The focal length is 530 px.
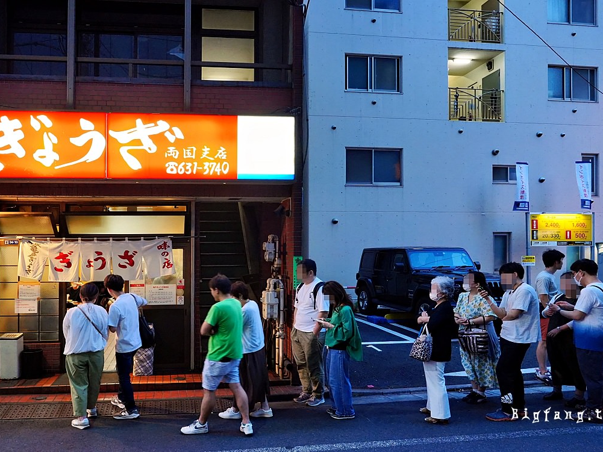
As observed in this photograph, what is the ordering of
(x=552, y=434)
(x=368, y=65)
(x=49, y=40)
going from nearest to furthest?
(x=552, y=434), (x=49, y=40), (x=368, y=65)

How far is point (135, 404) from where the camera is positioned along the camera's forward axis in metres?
6.71

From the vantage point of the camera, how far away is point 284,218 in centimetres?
896

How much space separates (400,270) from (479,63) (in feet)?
33.8

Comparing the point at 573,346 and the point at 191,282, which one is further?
the point at 191,282

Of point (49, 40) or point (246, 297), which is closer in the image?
point (246, 297)

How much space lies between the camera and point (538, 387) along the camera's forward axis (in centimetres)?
826

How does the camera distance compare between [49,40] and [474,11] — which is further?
[474,11]

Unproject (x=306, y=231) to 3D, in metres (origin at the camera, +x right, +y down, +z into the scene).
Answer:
(0.15, 0.17, 17.13)

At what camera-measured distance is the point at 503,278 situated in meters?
6.77

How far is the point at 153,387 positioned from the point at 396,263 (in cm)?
770

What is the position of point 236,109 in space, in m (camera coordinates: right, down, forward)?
(-1.01, -1.81, 8.23)

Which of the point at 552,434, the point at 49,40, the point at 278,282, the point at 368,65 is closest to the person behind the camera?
the point at 552,434

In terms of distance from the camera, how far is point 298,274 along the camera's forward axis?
7406mm

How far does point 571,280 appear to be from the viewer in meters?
7.33

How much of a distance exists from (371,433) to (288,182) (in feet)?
12.2

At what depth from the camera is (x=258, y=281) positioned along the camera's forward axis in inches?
442

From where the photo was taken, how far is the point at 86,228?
28.0 ft

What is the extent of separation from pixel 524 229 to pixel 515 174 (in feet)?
6.54

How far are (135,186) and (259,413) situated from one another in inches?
151

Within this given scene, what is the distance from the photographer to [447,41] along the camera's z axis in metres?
18.2

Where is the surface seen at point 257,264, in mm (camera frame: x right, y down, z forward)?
(-987, 862, 11918)

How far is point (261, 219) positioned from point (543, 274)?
227 inches
